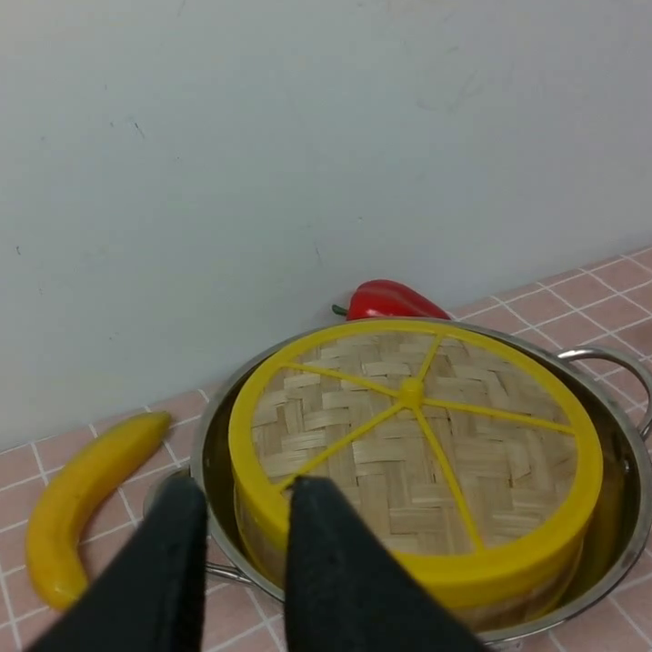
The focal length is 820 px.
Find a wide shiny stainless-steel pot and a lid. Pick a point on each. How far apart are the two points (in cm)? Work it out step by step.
Wide shiny stainless-steel pot: at (627, 503), depth ≈ 48.1 cm
Lid: at (401, 407), depth ≈ 49.3 cm
Difference across the image ≈ 14.0 cm
Depth difference = 49.3 - 48.1 = 1.2 cm
Distance = √(difference across the image² + depth difference²) = √(14.0² + 1.2²) = 14.1 cm
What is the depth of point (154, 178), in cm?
56.5
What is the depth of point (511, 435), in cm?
48.6
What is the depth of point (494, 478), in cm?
46.1
